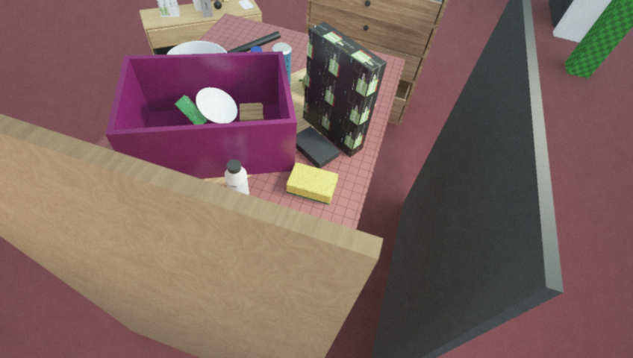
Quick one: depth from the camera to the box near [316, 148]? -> 35.7 inches
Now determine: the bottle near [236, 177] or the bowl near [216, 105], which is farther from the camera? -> the bowl
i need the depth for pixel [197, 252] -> 16.2 inches
